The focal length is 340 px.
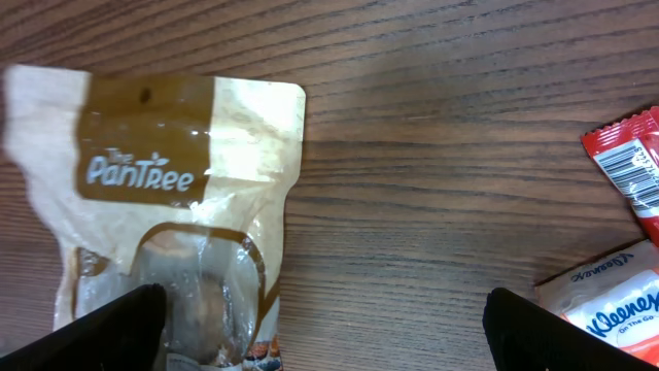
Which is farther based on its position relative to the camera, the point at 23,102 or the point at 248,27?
the point at 23,102

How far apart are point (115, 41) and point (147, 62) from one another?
23mm

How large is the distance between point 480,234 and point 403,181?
0.151 feet

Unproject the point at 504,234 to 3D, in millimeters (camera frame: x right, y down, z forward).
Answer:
(87, 25, 163)

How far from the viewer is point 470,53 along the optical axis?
147 millimetres

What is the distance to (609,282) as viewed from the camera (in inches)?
5.61

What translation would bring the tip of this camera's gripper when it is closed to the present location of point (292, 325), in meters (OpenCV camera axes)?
(-0.021, 0.052, 0.111)

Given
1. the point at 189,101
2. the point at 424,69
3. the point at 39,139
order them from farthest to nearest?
1. the point at 39,139
2. the point at 189,101
3. the point at 424,69

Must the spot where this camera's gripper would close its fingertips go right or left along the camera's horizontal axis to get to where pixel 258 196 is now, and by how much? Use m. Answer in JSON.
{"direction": "left", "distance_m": 0.036}

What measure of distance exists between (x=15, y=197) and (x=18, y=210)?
10mm

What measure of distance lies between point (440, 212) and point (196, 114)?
0.447ft

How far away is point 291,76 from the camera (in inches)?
6.66

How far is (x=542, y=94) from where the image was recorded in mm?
145

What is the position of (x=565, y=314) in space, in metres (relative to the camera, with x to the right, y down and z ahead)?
(0.105, 0.057, 0.145)

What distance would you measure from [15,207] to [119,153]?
0.124m

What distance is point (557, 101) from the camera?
0.144 metres

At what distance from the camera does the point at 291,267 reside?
7.72 inches

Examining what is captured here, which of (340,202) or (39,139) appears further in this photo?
(39,139)

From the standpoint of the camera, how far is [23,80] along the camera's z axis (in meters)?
0.211

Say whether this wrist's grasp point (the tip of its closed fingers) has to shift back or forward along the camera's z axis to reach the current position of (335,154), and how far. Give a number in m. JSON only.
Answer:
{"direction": "forward", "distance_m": 0.078}

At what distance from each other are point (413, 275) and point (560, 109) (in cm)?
10.5

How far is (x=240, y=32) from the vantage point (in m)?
0.170

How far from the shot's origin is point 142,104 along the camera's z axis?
0.186 metres

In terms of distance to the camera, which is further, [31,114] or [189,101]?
[31,114]

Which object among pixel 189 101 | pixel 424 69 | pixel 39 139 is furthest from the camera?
pixel 39 139

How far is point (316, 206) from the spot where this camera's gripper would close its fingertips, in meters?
0.091

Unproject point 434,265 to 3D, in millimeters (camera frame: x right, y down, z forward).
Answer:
(56, 43, 175)
